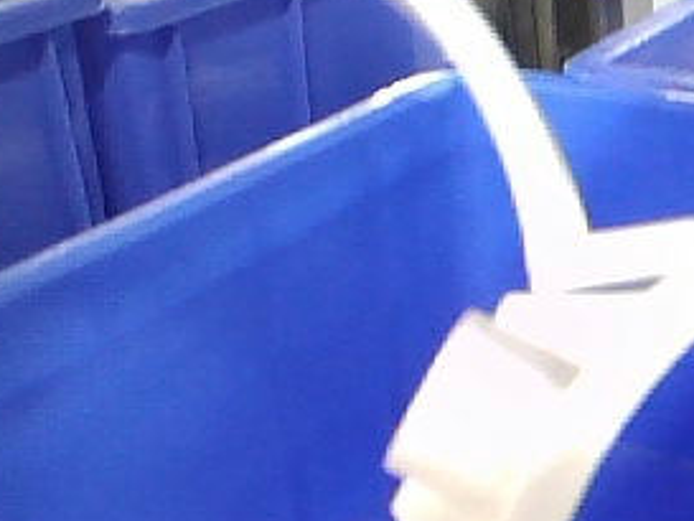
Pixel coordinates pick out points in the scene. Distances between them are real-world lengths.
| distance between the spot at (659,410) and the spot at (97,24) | 33.8 centimetres |
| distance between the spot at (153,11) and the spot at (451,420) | 57.1 centimetres |
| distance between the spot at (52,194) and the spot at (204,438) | 26.4 centimetres |
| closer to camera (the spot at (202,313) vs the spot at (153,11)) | the spot at (202,313) |
